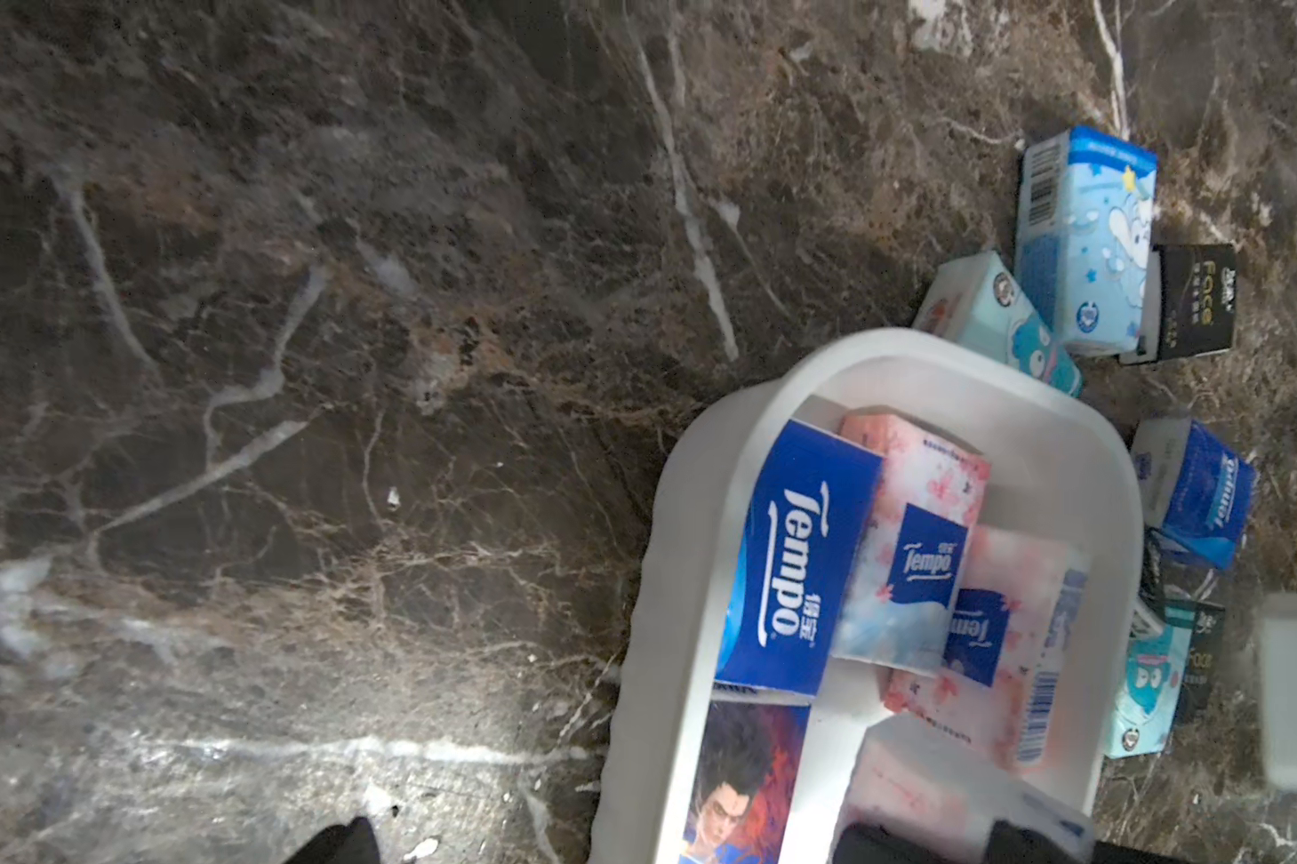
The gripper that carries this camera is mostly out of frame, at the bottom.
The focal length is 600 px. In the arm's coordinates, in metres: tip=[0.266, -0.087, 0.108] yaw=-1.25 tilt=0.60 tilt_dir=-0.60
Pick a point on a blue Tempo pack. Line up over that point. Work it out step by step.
Blue Tempo pack: pixel (812, 494)
Spot straight below the gripper: (543, 666)
Gap right in the picture ≈ 0.065 m
Gap up in the picture ≈ 0.048 m
Picture right, in the arm's axes = (cos(yaw), sin(yaw)) = (cos(-1.25), sin(-1.25)) = (0.315, -0.949)
Picture up, in the arm's axes = (-sin(yaw), cos(yaw)) = (0.949, 0.315)
Move = gap right × picture right + gap up × picture up = 0.065 × (0.315, -0.949) + 0.048 × (0.949, 0.315) = (0.066, -0.047) m
New position = tip + move = (0.266, -0.087) + (0.066, -0.047) = (0.332, -0.134) m
Distance to move = √(0.066² + (-0.047)²) = 0.081 m
Lined up before moving (within 0.02 m)? 0.081 ≥ 0.02, so no
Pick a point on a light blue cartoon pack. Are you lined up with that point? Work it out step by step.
Light blue cartoon pack: pixel (1085, 197)
Spot straight below the gripper: (543, 666)
Gap right in the picture ≈ 0.198 m
Gap up in the picture ≈ 0.146 m
Picture right, in the arm's axes = (cos(yaw), sin(yaw)) = (cos(-1.25), sin(-1.25)) = (0.315, -0.949)
Picture up, in the arm's axes = (-sin(yaw), cos(yaw)) = (0.949, 0.315)
Move = gap right × picture right + gap up × picture up = 0.198 × (0.315, -0.949) + 0.146 × (0.949, 0.315) = (0.201, -0.142) m
New position = tip + move = (0.266, -0.087) + (0.201, -0.142) = (0.467, -0.229) m
Distance to move = √(0.201² + (-0.142)²) = 0.246 m
Lined up (within 0.02 m)? 0.246 ≥ 0.02, so no
